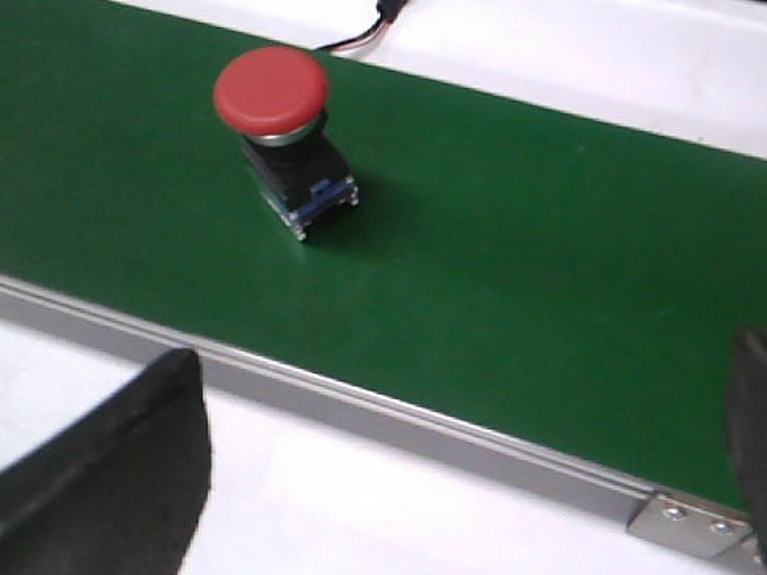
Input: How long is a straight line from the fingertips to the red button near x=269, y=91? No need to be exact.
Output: The distance from the fingertips to the red button near x=269, y=91 is 16 cm.
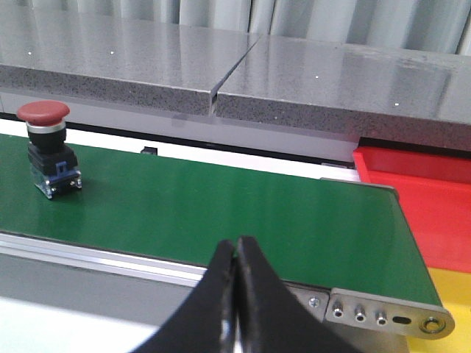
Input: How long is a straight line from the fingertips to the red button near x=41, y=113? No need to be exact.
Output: The distance from the fingertips to the red button near x=41, y=113 is 22 cm.
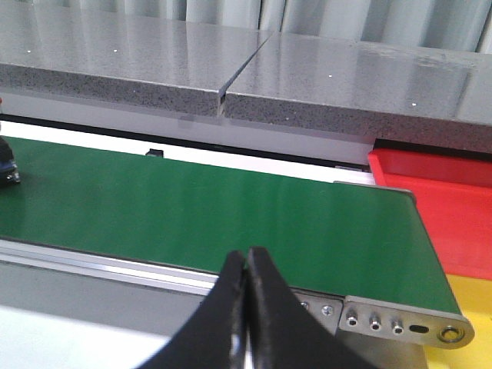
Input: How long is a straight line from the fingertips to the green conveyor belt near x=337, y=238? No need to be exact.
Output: The distance from the fingertips to the green conveyor belt near x=337, y=238 is 20 cm.
